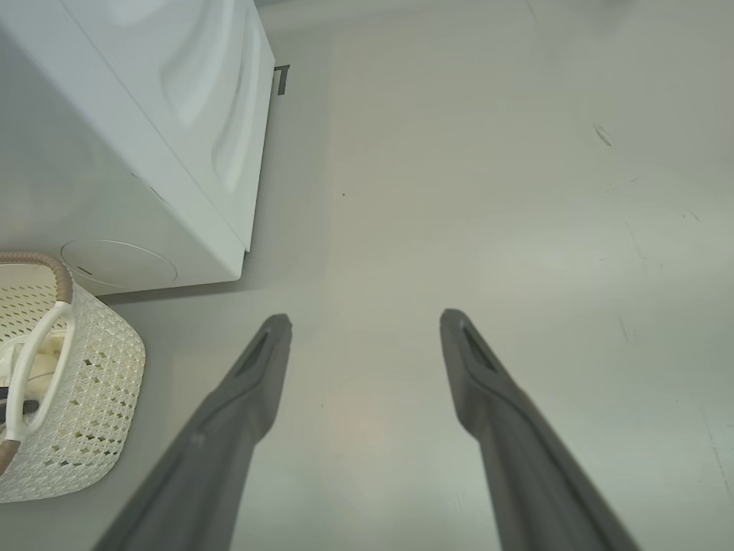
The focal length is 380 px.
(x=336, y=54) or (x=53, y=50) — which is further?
(x=336, y=54)

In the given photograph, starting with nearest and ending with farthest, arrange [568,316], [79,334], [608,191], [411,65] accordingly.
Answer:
[79,334] < [568,316] < [608,191] < [411,65]

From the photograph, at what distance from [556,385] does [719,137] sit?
0.39m

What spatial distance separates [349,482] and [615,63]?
2.151ft

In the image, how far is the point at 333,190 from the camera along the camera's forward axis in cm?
51.3

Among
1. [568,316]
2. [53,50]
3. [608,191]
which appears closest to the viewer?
[53,50]

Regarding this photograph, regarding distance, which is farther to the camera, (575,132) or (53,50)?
(575,132)

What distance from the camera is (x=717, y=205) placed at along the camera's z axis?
416 millimetres

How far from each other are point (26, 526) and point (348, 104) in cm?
65.2

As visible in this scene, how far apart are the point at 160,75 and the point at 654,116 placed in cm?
57.6

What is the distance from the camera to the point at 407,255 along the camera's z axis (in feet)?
1.47

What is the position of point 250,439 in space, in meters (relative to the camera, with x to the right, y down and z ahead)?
(-0.025, 0.035, 0.081)

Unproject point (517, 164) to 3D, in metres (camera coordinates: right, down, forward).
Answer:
(0.192, -0.141, 0.487)

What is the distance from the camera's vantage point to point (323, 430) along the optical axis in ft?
1.22

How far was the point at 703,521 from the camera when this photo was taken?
0.29 meters

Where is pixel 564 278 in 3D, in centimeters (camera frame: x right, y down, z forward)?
(21.0, 0.3, 40.7)

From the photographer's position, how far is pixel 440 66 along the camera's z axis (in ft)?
1.97

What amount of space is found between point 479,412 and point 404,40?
711mm

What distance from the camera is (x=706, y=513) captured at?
296mm

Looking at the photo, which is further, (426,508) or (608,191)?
(608,191)

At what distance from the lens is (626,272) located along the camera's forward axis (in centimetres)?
39.8

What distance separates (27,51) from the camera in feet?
0.65

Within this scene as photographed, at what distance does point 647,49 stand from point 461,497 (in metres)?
0.66
